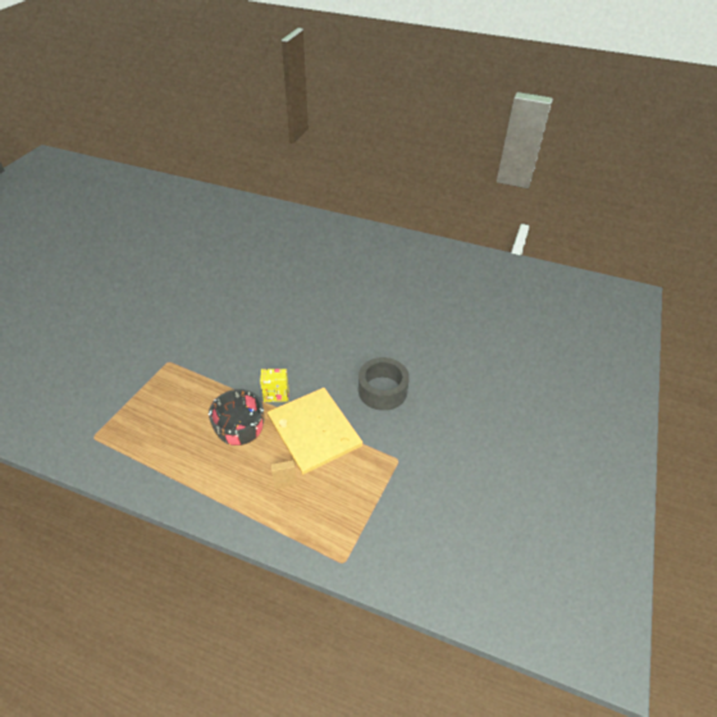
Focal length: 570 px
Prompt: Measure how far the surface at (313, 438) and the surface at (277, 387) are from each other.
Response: 0.130 meters.

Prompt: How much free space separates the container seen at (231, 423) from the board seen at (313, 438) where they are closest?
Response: 0.009 meters.

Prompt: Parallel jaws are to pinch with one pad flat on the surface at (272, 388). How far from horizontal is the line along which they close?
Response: 0°.

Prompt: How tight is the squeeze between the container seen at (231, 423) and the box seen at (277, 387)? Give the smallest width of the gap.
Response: 0.023 meters.

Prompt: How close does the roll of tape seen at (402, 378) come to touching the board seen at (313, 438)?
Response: 0.056 meters.

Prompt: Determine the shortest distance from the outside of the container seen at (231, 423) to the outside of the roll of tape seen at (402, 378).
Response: 0.198 meters.

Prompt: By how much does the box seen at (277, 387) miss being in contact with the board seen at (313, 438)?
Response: 0.014 meters.

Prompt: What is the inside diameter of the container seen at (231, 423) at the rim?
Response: 0.094 meters.

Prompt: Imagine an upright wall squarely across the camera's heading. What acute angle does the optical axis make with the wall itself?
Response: 43°.

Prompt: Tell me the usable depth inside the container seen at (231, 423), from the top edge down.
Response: 0.044 meters.

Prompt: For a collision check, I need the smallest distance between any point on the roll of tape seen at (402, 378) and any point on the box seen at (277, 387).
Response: 0.144 meters.

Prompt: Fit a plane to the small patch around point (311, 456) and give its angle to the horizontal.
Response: 1°.

